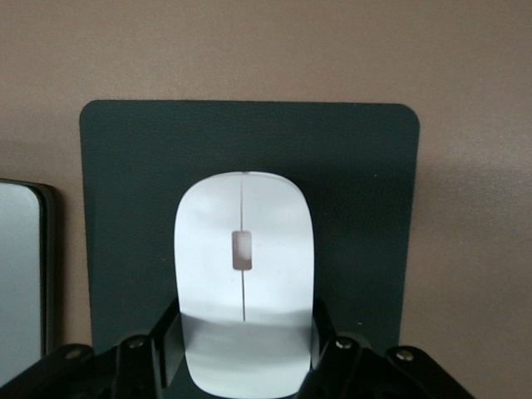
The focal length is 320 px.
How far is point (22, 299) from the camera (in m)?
0.162
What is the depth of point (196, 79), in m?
0.150
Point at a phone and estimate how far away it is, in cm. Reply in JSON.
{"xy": [27, 203], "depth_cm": 15.3}
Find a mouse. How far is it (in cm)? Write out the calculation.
Position in the image: (244, 237)
Edges: (177, 285), (312, 285)
Span in pixels = 312 - 177 = 135 px
Physical span ≈ 5.4 cm
Depth = focal length × physical span / span in pixels = 320 × 5.4 / 135 = 12.8 cm
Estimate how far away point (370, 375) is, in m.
0.105
